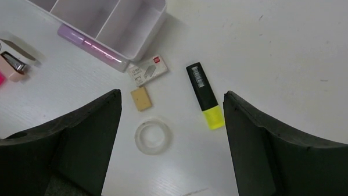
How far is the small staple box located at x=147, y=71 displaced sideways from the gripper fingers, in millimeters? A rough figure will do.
Left 45 mm.
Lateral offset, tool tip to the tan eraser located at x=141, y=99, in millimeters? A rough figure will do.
Left 53 mm.
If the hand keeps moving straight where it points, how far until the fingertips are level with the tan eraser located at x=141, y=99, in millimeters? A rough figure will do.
Approximately 103 mm.
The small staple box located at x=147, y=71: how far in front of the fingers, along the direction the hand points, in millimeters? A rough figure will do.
Approximately 136 mm.
